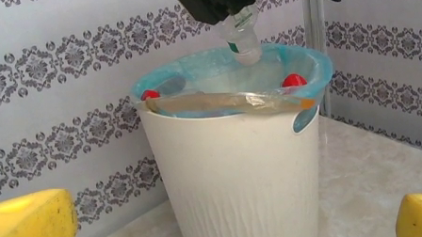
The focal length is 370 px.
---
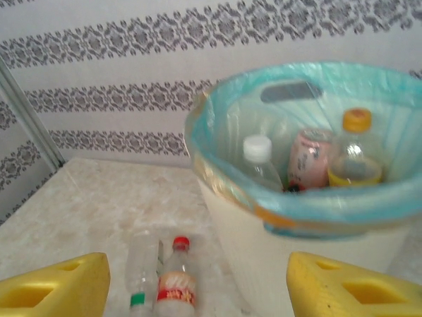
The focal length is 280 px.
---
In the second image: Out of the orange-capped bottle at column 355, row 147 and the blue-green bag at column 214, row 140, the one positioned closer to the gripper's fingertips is the blue-green bag.
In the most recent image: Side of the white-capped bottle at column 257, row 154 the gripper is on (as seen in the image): left
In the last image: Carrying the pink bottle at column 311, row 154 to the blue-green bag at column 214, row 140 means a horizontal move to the left in the frame.
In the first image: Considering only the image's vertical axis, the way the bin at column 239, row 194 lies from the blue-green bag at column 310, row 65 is down.
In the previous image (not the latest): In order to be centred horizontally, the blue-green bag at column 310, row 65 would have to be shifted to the left.
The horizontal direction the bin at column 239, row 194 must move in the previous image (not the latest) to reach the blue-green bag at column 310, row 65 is right.
